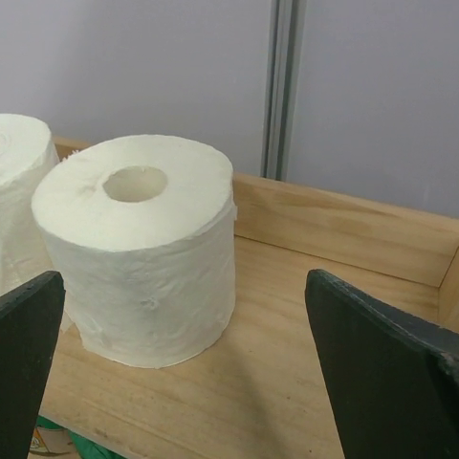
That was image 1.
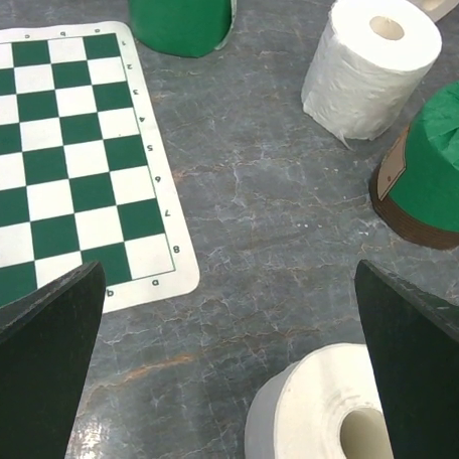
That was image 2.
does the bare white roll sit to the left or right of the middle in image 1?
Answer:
left
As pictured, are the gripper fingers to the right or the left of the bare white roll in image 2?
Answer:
left
